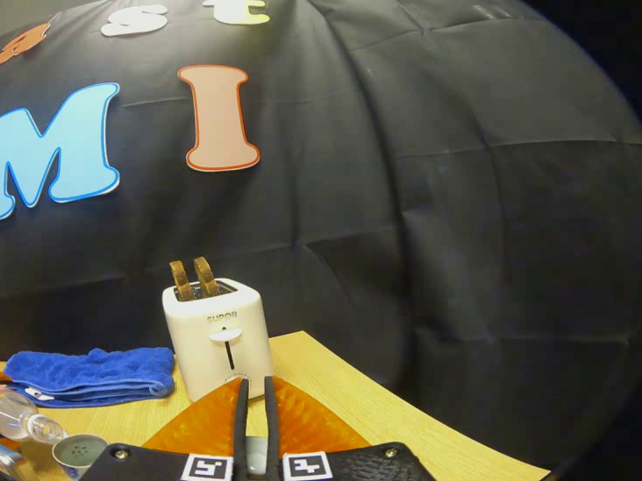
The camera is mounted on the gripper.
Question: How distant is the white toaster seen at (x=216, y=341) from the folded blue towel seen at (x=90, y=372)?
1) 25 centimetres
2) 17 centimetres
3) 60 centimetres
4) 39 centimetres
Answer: 1

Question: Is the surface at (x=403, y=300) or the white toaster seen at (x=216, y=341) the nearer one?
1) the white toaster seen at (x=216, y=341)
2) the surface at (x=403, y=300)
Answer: 1

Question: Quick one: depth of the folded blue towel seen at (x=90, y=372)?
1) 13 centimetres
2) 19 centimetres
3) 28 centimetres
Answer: 3

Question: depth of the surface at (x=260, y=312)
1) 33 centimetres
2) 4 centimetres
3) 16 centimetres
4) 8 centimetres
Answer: 1

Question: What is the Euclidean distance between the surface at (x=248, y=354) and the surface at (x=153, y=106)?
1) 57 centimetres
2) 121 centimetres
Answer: 1

